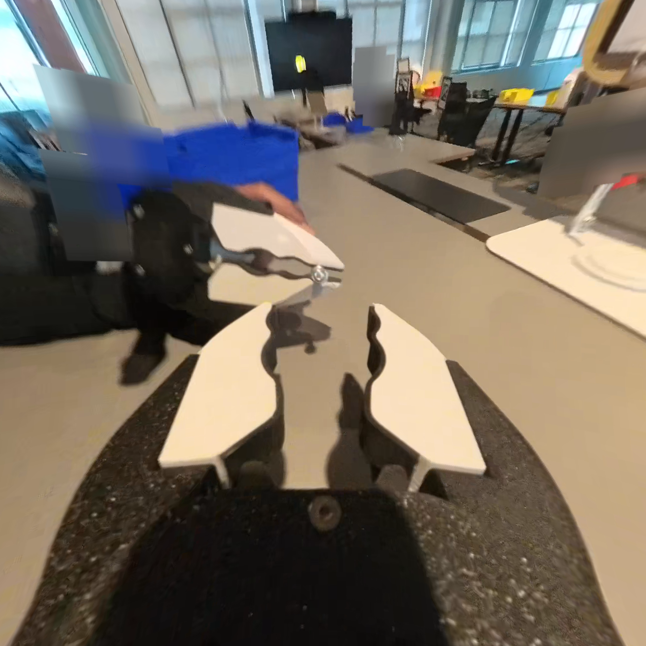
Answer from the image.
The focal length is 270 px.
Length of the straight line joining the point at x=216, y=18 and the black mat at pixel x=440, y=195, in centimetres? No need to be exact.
722 cm

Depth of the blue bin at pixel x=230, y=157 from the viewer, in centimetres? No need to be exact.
38 cm

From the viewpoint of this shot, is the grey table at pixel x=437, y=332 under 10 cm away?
no

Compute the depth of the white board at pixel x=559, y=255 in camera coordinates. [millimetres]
306 mm

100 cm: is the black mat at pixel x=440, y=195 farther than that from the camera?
no

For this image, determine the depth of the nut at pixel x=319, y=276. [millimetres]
155 mm

